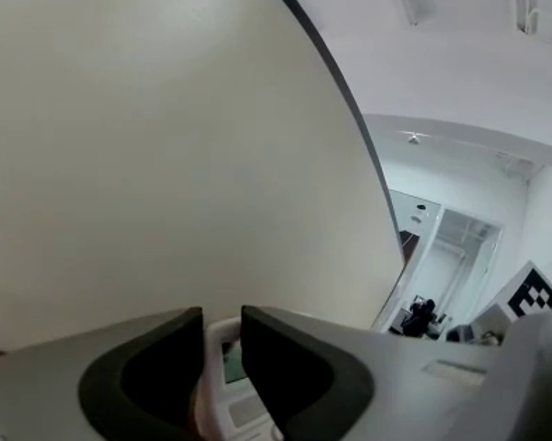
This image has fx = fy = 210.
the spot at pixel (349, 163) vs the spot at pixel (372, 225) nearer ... The spot at pixel (349, 163).
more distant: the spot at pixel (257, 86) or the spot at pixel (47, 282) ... The spot at pixel (257, 86).
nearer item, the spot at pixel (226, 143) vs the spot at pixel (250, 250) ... The spot at pixel (226, 143).
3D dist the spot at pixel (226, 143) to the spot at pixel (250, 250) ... 7.6 centimeters.
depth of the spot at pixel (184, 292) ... 12.1 centimeters.
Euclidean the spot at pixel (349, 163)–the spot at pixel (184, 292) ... 17.7 centimeters.
